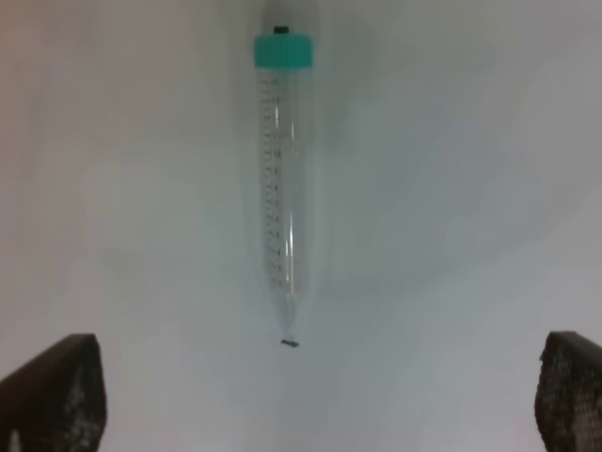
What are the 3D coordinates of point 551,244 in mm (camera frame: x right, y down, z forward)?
(103, 7, 240)

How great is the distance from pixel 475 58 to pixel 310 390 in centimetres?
15.4

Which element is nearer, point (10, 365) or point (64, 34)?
point (64, 34)

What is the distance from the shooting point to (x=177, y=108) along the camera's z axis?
0.23 m

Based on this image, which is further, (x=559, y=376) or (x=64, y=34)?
(x=64, y=34)

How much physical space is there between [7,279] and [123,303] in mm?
48

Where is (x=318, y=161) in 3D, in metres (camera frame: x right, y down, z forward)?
(0.006, -0.026, 0.231)

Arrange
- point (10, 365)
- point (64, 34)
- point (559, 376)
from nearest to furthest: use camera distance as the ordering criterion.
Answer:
point (559, 376) < point (64, 34) < point (10, 365)

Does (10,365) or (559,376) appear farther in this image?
(10,365)

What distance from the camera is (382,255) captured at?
240 mm

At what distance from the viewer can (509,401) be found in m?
0.26

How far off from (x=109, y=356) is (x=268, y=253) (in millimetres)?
83

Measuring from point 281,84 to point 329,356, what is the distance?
11.7 centimetres

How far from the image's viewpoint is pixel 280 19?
21.9cm

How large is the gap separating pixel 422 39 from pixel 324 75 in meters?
0.04

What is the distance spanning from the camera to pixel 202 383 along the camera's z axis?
0.25 meters

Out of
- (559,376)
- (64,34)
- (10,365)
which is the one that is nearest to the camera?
(559,376)

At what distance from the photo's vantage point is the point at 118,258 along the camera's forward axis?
0.24m

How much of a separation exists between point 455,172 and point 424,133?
0.82 inches

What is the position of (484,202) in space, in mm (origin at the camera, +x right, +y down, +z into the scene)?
(74, -10, 236)

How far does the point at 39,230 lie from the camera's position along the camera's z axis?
0.24m

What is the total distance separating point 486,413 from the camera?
257 mm

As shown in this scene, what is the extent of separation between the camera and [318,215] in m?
0.24
